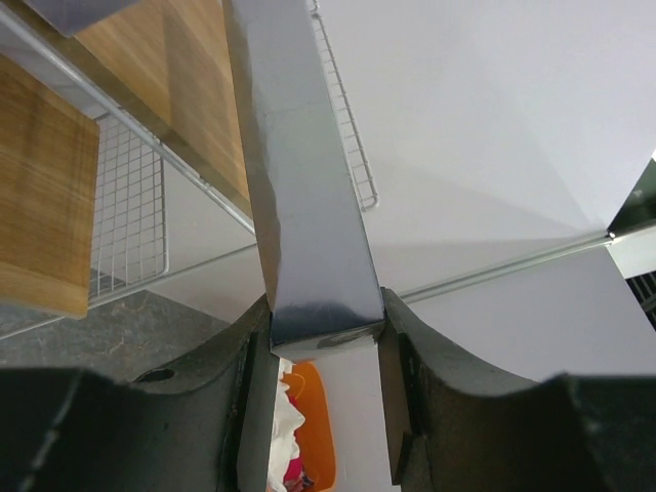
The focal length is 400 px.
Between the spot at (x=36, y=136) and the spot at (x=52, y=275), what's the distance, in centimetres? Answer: about 11.1 centimetres
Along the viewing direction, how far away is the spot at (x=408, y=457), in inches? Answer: about 3.2 inches
